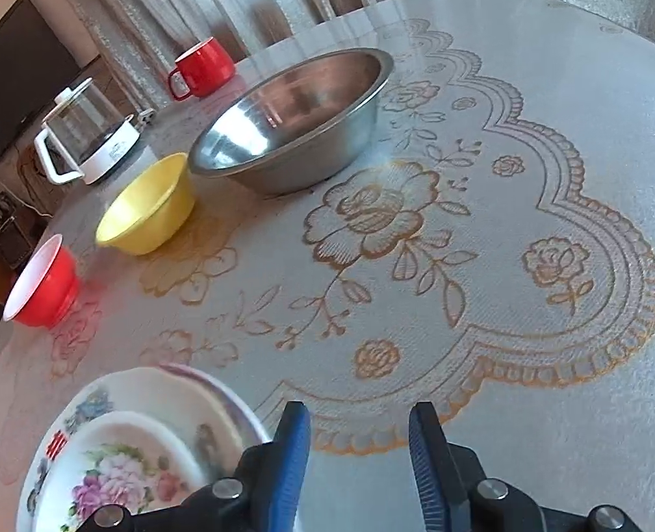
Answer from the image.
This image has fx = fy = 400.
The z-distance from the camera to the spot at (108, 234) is 34.6 centimetres.
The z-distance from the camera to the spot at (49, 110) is 174.0 centimetres.
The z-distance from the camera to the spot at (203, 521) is 6.4 centimetres.
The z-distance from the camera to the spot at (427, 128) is 28.4 centimetres.
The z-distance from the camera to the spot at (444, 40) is 39.8 centimetres.
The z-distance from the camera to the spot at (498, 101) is 27.3 centimetres.
